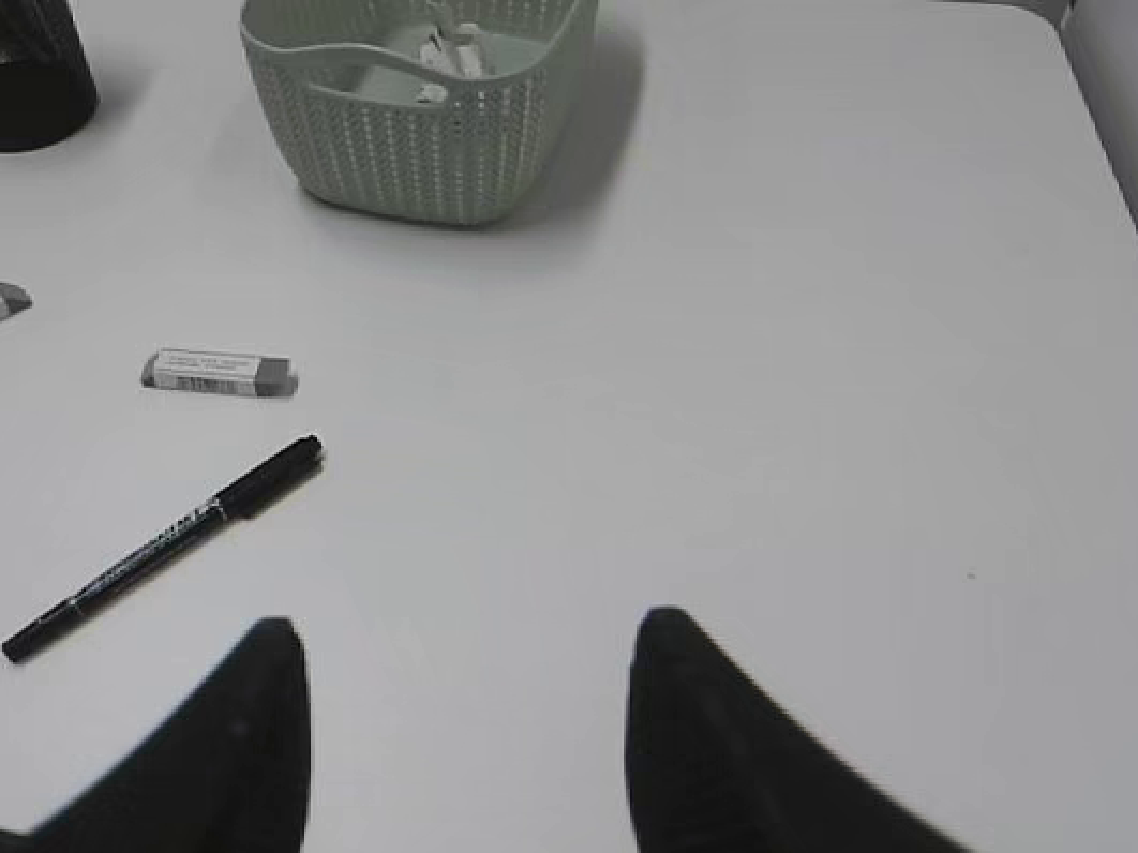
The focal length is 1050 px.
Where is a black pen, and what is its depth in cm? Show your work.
Position in the image: (288, 470)
Edges: (5, 654), (321, 448)
Size in pixels = √((321 − 5)² + (654 − 448)²) = 377 px
Physical size ≈ 13.5 cm
Depth = focal length × physical size ÷ size in pixels = 1050 × 13.5 ÷ 377 = 37.6 cm
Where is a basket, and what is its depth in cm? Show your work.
Position in the image: (331, 118)
Edges: (266, 112), (569, 112)
Size in pixels = 569 − 266 = 303 px
Physical size ≈ 14.1 cm
Depth = focal length × physical size ÷ size in pixels = 1050 × 14.1 ÷ 303 = 48.9 cm
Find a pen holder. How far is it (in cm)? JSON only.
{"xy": [5, 58], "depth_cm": 52.4}
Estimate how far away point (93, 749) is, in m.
0.35
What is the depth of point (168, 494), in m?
0.42
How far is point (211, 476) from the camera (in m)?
0.42
